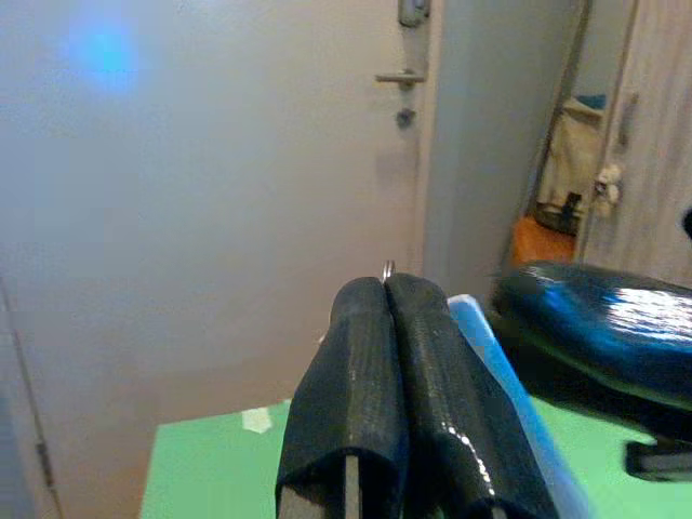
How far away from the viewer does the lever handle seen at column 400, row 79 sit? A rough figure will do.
91 cm.
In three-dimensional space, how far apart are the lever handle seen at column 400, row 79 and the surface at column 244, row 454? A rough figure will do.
76 cm.
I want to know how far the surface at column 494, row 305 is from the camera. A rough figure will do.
11 cm.
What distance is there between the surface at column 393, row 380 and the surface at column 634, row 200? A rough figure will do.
97 cm.
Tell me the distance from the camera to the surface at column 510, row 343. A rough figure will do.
12 cm.
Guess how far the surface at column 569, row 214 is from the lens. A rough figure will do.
104 cm.
